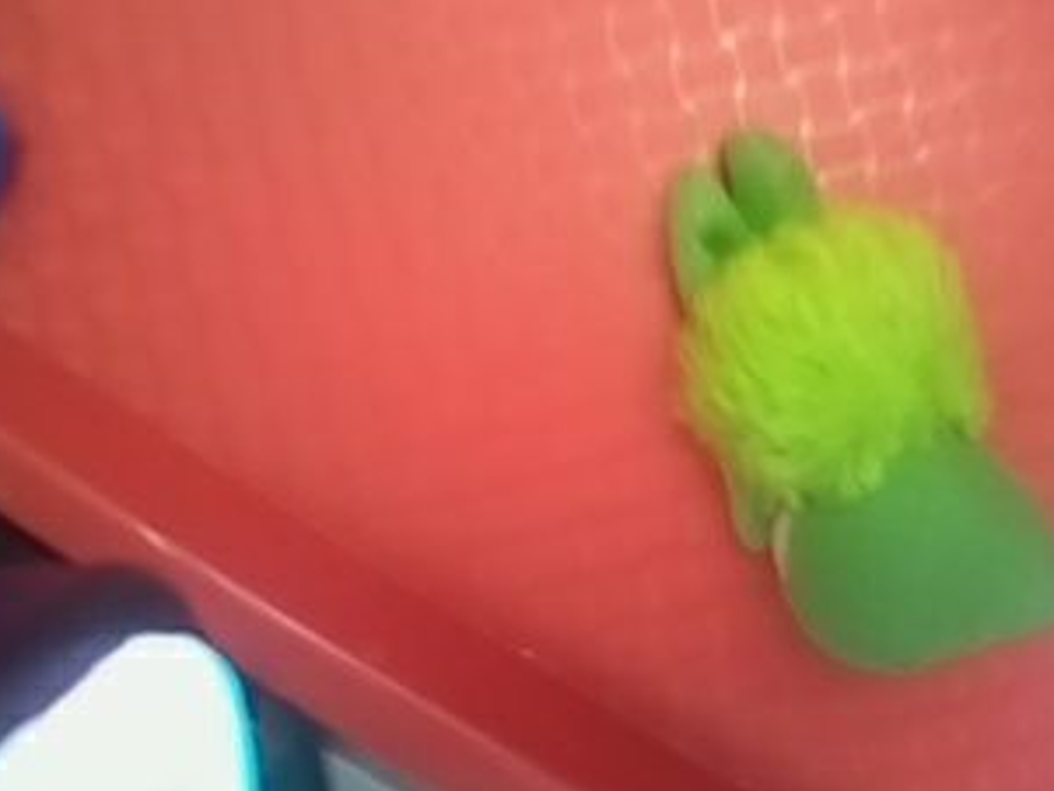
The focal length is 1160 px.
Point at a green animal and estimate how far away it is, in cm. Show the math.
Location: (831, 365)
Opposite edges: (743, 135), (943, 659)
Span in the image = √((943 - 743)² + (659 - 135)²) = 561 px
Real span ≈ 7.7 cm
Distance = focal length × real span / span in the image = 1160 × 7.7 / 561 = 15.9 cm
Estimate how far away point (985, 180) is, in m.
0.184
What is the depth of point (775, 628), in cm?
17.7
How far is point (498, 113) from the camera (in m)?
0.183
